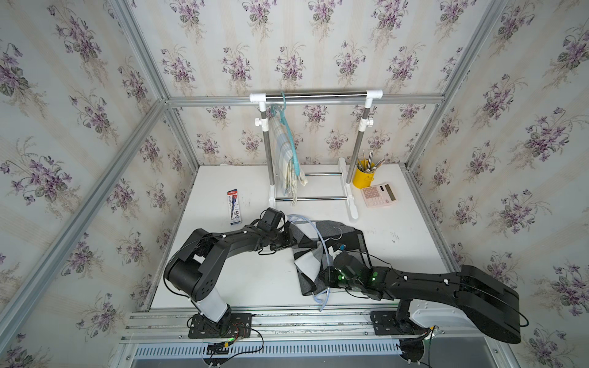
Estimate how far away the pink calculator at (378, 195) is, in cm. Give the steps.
Real span ≈ 14.2 cm
Endpoints: (364, 198), (393, 192)
Span in pixels = √((393 - 364)² + (198 - 192)²) = 30 px
Focal length ≈ 220 px
Depth = focal length · real span / span in pixels = 220 · 14.2 / 30 = 104.1 cm
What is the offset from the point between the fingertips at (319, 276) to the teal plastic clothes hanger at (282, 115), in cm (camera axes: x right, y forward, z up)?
-13.6, -3.8, 58.5
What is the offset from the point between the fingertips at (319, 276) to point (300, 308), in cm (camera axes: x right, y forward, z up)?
-7.1, -2.5, -10.5
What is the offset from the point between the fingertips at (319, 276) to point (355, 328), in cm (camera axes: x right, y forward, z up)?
10.9, -9.0, -13.8
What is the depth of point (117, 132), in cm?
72.6
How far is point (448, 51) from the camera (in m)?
0.850
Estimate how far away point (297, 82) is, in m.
0.947
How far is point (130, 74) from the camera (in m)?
0.778
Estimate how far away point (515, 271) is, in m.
0.704
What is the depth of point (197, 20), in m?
0.770
